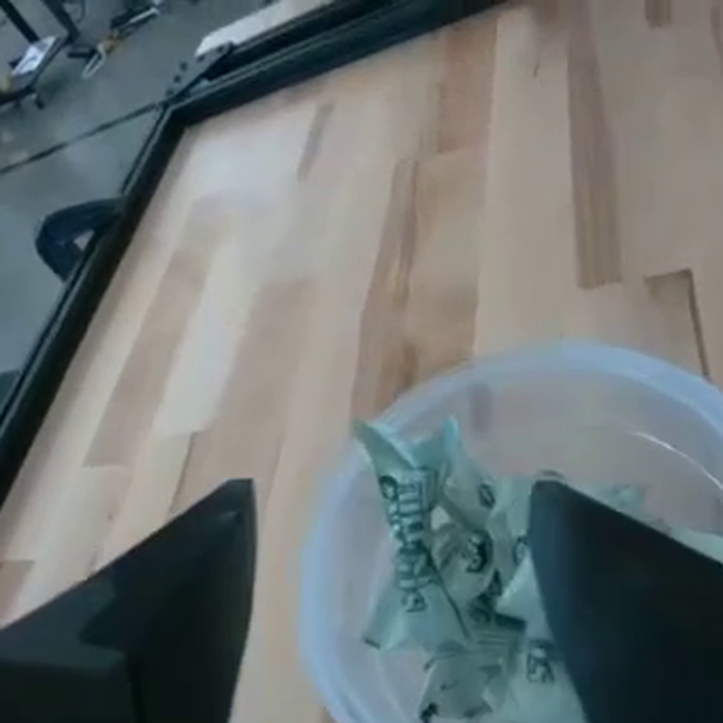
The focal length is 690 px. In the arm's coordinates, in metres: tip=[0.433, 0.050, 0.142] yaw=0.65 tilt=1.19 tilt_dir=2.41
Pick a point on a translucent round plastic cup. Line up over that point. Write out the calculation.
Translucent round plastic cup: at (589, 412)
Going straight down, the gripper lands at: (513, 681)
Error right in the image ≈ 0.034 m
Error up in the image ≈ 0.052 m
Image right, in the arm's axes = (cos(yaw), sin(yaw)) = (cos(0.65), sin(0.65)) = (0.796, 0.605)
Image up, in the arm's axes = (-sin(yaw), cos(yaw)) = (-0.605, 0.796)
Move = error right × image right + error up × image up = 0.034 × (0.796, 0.605) + 0.052 × (-0.605, 0.796) = (-0.004, 0.062) m
Goal = tip + move = (0.433, 0.050) + (-0.004, 0.062) = (0.429, 0.112) m
Distance to move = √((-0.004)² + 0.062²) = 0.062 m
Lined up already (within 0.02 m)? 0.062 ≥ 0.02, so no
